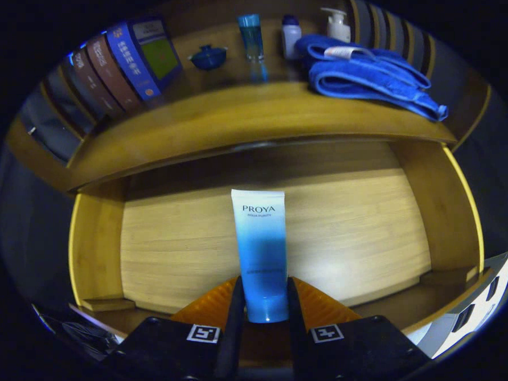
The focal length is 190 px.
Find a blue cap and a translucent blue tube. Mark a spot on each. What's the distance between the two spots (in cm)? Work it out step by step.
Blue cap: at (266, 308), depth: about 10.9 cm
Translucent blue tube: at (258, 206), depth: about 12.4 cm
Offset in the image plane: about 8.0 cm
Depth offset = 12.4 - 10.9 = 1.5 cm
Distance = sqrt(offset in the image plane^2 + depth offset^2) = sqrt(8.0^2 + 1.5^2) = 8.1 cm
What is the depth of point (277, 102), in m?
0.156
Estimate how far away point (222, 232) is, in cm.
20.3
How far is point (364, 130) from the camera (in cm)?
12.9
